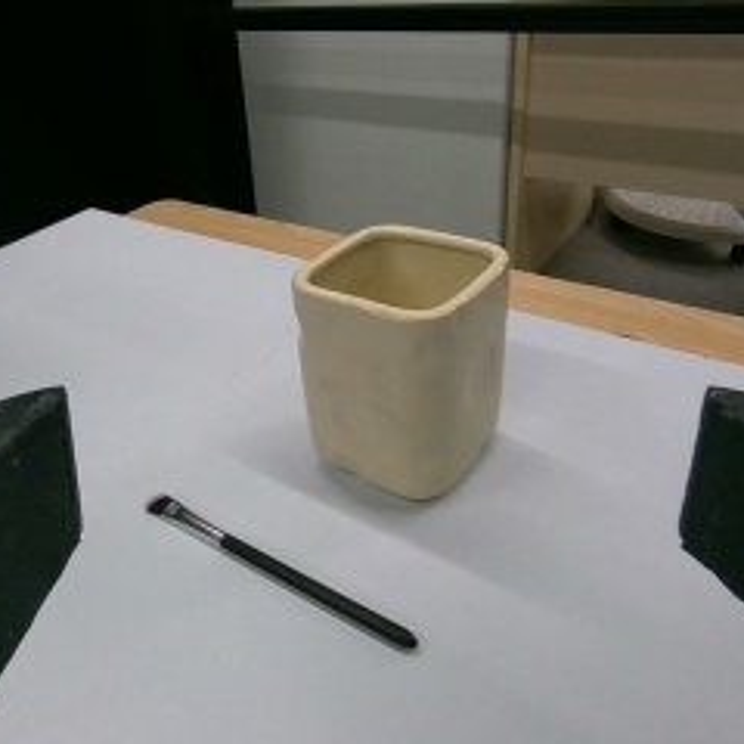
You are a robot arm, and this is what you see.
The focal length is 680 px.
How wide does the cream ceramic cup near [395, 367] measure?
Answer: 9.3 cm.
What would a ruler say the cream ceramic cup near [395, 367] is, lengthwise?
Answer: 13.2 cm.
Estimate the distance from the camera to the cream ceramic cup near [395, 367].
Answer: 27.8 cm.
